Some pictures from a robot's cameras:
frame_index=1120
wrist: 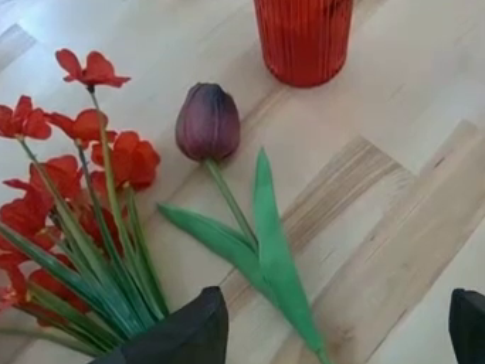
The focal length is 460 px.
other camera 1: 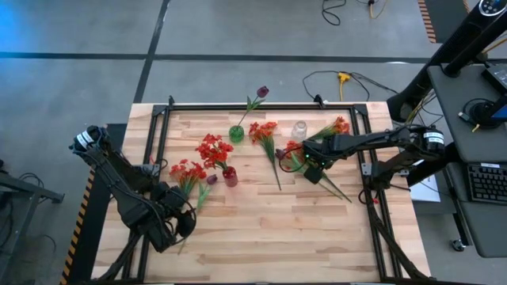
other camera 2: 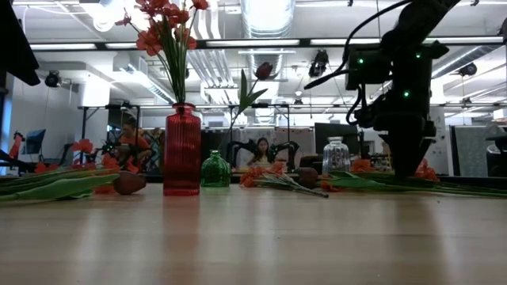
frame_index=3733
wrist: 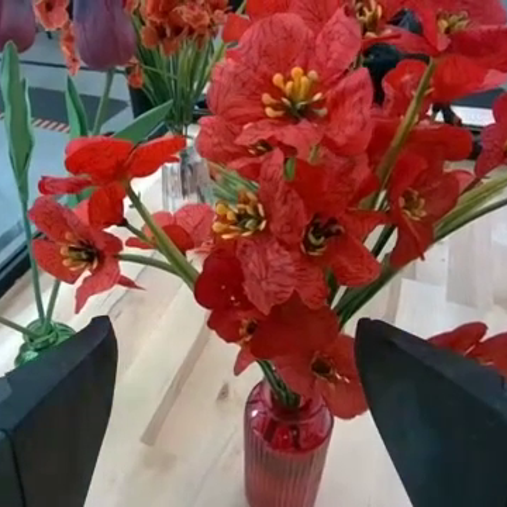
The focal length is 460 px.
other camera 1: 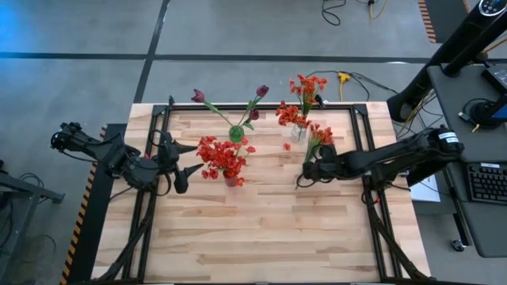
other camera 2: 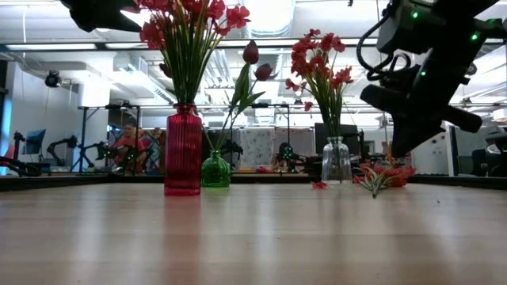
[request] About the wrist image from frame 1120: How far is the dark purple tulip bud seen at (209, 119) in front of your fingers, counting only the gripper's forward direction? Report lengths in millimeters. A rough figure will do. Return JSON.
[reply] {"answer_mm": 149}
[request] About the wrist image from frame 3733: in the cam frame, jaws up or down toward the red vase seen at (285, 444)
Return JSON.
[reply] {"answer": "down"}
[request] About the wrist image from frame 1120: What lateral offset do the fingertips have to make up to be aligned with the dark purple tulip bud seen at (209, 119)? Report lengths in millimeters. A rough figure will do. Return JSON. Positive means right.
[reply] {"right_mm": -58}
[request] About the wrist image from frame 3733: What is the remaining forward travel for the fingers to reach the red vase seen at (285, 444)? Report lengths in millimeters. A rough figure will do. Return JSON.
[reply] {"answer_mm": 107}
